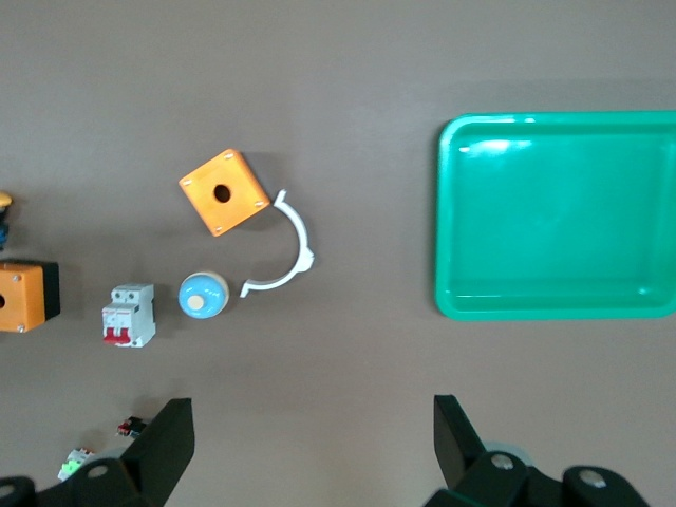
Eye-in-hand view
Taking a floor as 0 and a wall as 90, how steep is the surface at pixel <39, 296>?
89 degrees.
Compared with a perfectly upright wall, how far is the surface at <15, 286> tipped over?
87 degrees.
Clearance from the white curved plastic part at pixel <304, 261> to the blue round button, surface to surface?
0.5 in.
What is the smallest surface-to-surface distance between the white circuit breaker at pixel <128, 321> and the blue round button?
1.8 in.
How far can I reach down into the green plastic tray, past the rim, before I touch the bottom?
1.1 in.
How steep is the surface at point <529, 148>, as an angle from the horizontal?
2 degrees.
